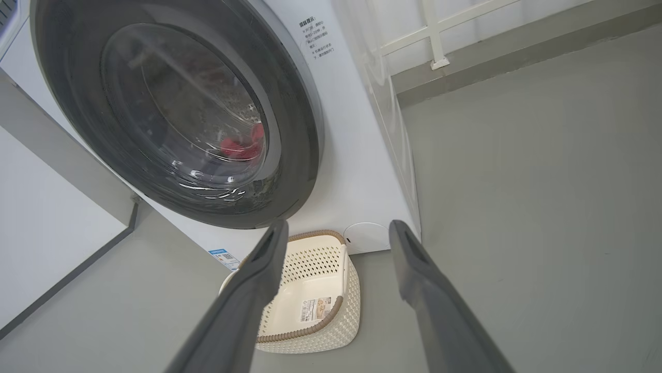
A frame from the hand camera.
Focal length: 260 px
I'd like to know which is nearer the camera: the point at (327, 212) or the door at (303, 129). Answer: the door at (303, 129)
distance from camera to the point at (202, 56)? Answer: approx. 37 cm
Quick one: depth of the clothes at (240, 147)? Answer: approx. 54 cm
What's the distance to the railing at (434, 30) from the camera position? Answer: approx. 89 cm
